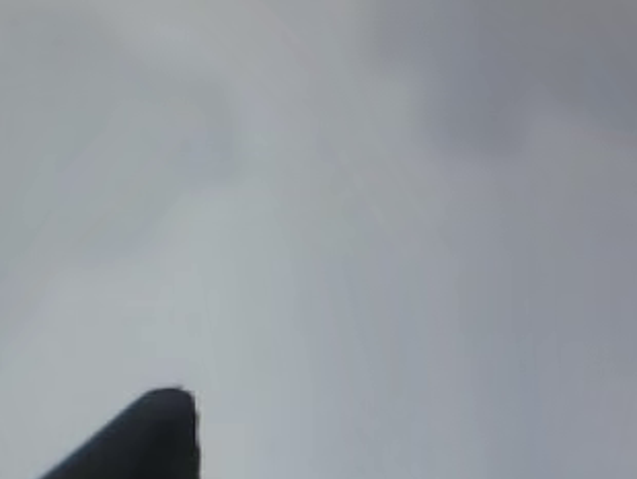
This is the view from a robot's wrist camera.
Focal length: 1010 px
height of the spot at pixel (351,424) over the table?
0.000m

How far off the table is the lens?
0.262m

